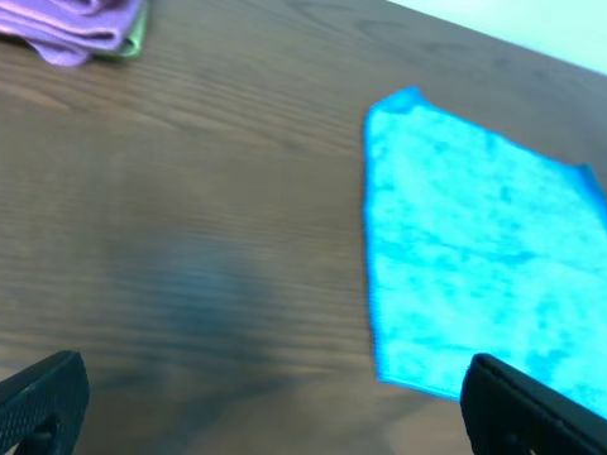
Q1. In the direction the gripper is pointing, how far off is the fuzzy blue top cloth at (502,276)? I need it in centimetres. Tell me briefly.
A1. 21.7 centimetres along the approach axis.

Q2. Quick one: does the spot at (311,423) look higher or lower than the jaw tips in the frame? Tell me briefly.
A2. The spot at (311,423) is lower in the frame.

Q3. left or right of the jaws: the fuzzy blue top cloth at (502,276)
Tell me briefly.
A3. Right!

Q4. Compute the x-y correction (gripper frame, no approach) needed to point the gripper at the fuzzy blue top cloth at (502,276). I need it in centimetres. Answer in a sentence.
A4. It's 19.2 centimetres to the right and 11.3 centimetres down.

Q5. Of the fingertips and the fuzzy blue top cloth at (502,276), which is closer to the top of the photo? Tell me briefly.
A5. The fuzzy blue top cloth at (502,276) is nearer the top of the photo than the fingertips.

